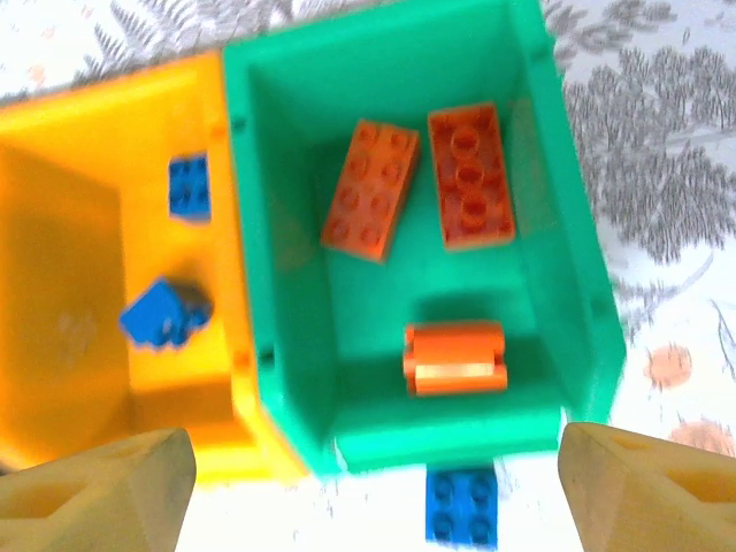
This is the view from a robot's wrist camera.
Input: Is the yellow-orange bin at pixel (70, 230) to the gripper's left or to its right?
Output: left
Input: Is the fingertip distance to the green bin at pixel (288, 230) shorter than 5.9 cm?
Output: no
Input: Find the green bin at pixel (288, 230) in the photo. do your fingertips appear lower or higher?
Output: lower
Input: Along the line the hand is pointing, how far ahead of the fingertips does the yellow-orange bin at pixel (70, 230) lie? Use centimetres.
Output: 14.7 cm
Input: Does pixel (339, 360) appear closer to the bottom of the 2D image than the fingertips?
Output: no
